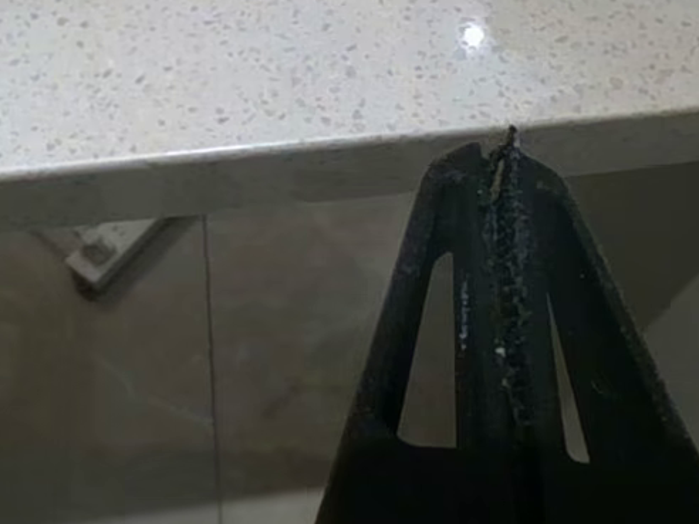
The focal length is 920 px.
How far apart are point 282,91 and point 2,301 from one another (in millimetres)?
1027

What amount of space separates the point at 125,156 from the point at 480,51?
0.132 m

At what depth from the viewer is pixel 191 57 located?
1.081 feet

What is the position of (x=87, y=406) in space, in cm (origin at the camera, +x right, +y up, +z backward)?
(-33.0, -18.2, -117.6)

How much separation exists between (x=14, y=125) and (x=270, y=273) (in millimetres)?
949

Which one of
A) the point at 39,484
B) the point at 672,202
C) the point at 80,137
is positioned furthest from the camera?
the point at 39,484

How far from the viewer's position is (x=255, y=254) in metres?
1.277

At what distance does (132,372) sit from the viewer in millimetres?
1198

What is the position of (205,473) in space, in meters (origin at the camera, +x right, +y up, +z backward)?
(-0.176, -0.258, -1.137)

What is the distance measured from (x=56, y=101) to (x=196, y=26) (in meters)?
0.057

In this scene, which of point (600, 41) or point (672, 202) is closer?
point (600, 41)

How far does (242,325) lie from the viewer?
1.227 m

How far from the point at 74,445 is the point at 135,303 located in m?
0.200

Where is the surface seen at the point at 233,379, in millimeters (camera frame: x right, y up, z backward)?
(-149, -151, -1193)

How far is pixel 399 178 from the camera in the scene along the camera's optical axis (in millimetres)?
332

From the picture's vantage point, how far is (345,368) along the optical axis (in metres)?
1.197

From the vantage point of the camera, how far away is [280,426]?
116.3 cm

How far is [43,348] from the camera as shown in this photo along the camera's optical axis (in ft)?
3.980

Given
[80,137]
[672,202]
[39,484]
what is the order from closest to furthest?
[80,137], [672,202], [39,484]

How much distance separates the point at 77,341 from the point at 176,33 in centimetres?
94.8

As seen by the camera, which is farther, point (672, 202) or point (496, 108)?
point (672, 202)

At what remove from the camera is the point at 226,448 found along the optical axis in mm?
1152

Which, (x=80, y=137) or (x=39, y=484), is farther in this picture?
(x=39, y=484)
